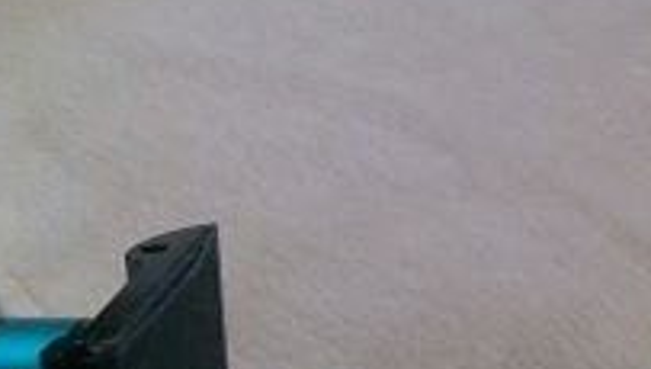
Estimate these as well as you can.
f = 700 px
Prompt: I'd like to know which is nearer the camera: the spot at (123, 335) or the spot at (1, 178).
Response: The spot at (123, 335), by the look of it.

Prompt: Tell me the distance from the camera to the towel seen at (473, 126).
Response: It's roughly 21 cm from the lens.

Prompt: From this vantage point, how far off is the spot at (338, 149)?
Response: The depth is 20 cm.

Prompt: Give an estimate of the distance between the towel seen at (473, 126) and the spot at (591, 85).
Response: Around 5 cm, point to point.

